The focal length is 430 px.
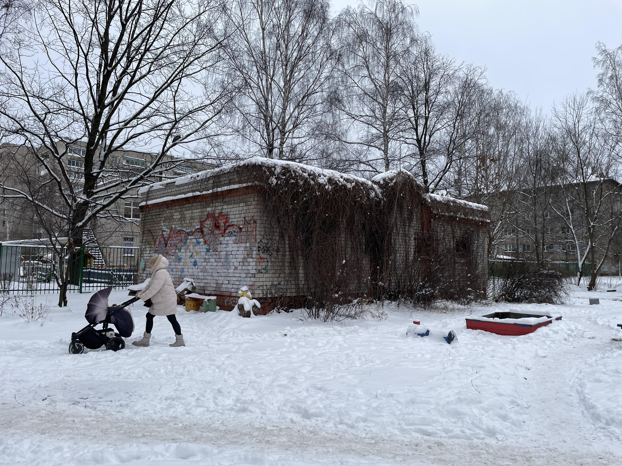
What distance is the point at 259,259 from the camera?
10.6m

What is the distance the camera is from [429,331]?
823 centimetres

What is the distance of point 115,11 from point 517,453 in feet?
56.2

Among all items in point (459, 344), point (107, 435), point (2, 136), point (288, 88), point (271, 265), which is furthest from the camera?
point (288, 88)

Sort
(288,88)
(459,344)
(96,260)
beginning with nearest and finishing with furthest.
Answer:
(459,344)
(288,88)
(96,260)

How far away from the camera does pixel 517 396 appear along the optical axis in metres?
4.98

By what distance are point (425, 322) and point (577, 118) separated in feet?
73.0

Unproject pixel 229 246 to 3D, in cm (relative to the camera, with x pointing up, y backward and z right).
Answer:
(-35, -1118, -211)

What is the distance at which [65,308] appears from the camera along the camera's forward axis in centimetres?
1166

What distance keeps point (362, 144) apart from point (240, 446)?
19773 millimetres

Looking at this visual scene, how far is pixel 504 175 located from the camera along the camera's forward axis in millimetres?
25578

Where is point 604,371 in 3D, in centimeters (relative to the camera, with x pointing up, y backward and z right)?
(-191, -590, 404)

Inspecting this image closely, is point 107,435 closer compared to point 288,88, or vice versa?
point 107,435

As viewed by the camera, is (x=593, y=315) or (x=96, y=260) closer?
(x=593, y=315)

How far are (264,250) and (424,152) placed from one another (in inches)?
607

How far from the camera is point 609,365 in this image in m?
6.20

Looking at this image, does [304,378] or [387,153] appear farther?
[387,153]

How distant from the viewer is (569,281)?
86.0 feet

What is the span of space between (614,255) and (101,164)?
1779 inches

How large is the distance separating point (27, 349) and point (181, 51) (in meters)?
11.8

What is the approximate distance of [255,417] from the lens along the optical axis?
14.3 feet

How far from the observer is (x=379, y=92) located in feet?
71.7

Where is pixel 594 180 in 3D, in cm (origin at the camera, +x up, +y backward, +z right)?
(340, -2794, 1846)
